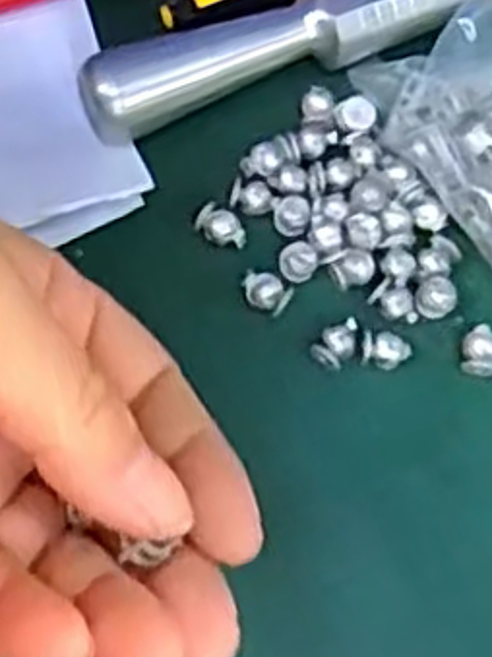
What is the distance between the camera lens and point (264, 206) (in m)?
0.29

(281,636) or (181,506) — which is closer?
(181,506)

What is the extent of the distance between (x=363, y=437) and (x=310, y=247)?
45mm

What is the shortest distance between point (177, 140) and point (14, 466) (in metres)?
0.10

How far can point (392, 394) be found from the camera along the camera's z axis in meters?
0.28

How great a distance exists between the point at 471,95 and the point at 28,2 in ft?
0.37

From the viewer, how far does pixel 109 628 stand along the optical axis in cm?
19.8

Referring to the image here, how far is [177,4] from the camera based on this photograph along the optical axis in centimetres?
29.9

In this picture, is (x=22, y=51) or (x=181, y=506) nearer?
(x=181, y=506)

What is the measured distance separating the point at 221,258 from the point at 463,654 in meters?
0.10

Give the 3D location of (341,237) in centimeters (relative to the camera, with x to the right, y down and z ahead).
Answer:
(2.2, -2.2, 28.4)

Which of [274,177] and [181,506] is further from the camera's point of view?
[274,177]

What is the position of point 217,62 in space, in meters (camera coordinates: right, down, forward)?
(-0.007, -0.064, 0.283)

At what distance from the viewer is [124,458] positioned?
0.681 feet

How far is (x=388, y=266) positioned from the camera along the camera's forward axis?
11.21 inches

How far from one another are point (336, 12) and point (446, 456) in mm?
108

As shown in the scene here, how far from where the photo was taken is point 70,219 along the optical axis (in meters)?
0.28

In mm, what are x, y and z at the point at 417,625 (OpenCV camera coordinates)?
(37, 63, 273)

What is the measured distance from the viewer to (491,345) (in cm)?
28.3

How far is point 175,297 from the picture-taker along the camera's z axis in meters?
0.29

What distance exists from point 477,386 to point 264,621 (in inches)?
2.85
